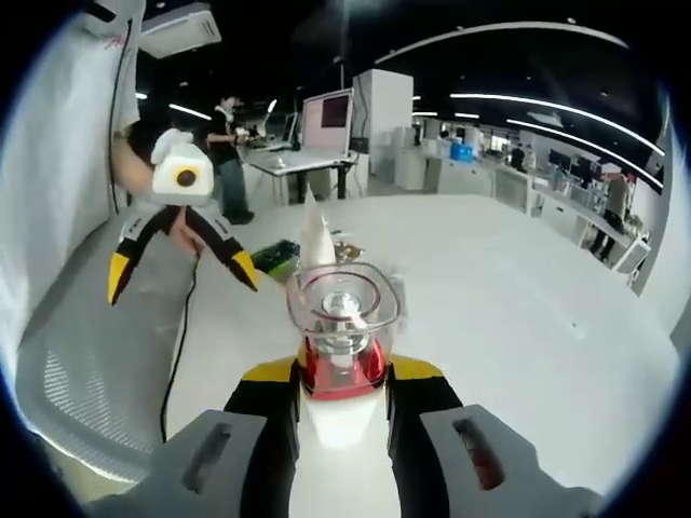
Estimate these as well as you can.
I'd like the distance from the camera to the tube at column 315, row 234. Report lengths in millimeters. A rough figure will do.

96

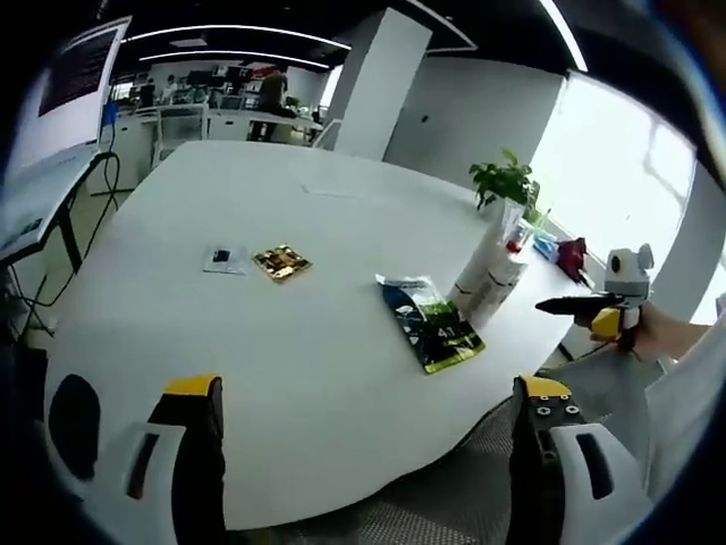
I'd like the distance from the camera to the small gold packet at column 281, row 262. Report lengths in millimeters. A rough figure will do.

319

